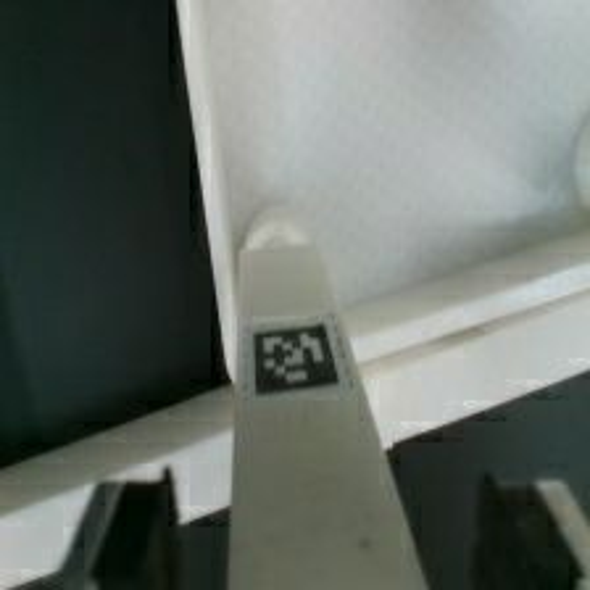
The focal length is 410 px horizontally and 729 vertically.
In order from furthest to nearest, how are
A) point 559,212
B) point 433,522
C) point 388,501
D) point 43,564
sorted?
1. point 433,522
2. point 559,212
3. point 43,564
4. point 388,501

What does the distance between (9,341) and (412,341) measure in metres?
0.184

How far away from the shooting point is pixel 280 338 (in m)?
0.113

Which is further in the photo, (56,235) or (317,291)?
(56,235)

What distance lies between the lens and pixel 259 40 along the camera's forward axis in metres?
0.179

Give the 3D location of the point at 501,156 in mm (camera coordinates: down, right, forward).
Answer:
(-36, 96, 198)

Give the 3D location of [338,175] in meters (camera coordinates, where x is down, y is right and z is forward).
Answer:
(-0.030, 0.018, 0.192)

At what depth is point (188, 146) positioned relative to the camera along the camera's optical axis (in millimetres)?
187

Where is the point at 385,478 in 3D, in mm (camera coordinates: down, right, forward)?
(20, 17, 80)

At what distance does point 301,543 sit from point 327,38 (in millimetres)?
141

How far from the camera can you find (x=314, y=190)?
192mm

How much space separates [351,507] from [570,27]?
0.612 ft

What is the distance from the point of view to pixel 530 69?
0.632 feet

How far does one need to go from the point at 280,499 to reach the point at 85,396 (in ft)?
0.517

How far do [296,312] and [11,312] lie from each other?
0.149 meters

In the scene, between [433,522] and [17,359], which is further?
[433,522]

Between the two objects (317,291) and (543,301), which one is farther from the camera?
(543,301)

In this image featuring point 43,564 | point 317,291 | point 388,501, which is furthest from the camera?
point 43,564

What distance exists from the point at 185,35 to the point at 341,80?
2.70 inches

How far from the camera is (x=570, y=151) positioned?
0.658 ft

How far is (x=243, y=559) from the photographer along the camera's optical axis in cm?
7.1

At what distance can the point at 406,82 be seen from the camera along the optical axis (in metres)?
0.188

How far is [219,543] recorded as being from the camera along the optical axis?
0.220m
